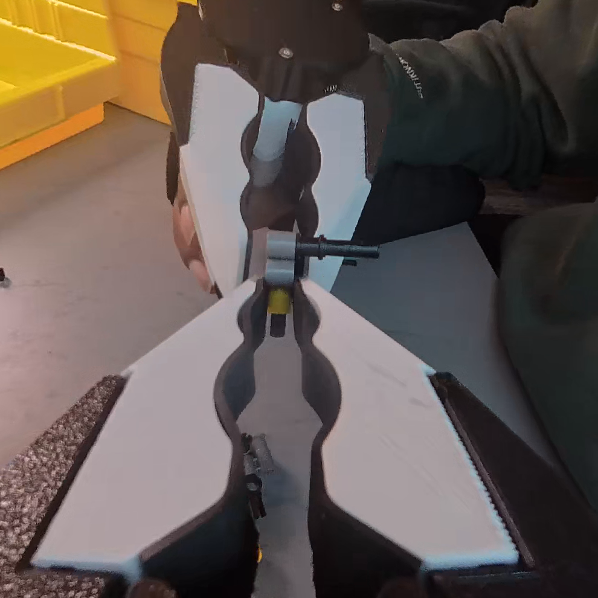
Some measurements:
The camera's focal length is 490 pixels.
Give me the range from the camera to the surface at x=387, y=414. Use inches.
3.4 inches.
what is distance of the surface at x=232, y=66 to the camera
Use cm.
19.5 centimeters.
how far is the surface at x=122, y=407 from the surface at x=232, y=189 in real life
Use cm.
10.1 centimeters.
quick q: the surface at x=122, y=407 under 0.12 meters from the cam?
Yep.
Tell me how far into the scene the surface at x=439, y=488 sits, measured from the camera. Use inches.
2.8 inches.
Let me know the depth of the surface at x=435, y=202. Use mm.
358 millimeters.
